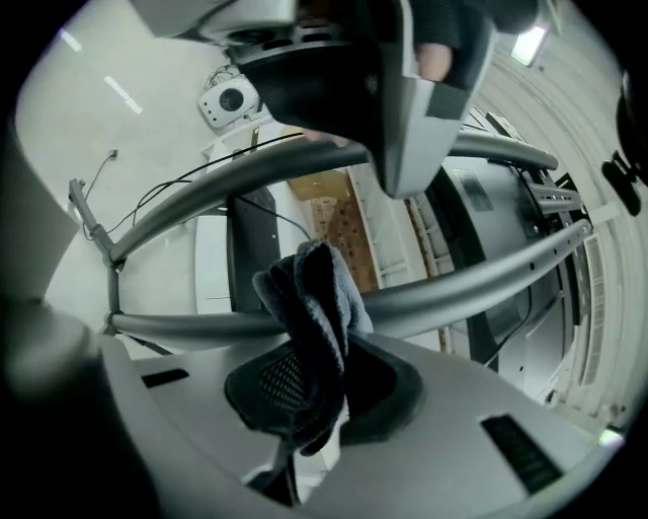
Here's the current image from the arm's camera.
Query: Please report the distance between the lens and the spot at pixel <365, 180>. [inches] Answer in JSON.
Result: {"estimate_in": 39.8}
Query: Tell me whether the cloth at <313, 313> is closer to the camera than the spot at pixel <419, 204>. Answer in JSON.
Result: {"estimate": true}
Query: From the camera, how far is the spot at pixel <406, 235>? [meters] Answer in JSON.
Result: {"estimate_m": 0.466}
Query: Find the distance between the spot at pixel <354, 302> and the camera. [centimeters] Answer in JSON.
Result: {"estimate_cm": 11.1}
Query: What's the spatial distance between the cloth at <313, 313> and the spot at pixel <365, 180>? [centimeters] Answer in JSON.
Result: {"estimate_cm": 113.4}
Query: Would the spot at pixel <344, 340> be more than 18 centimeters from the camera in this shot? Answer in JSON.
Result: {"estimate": false}
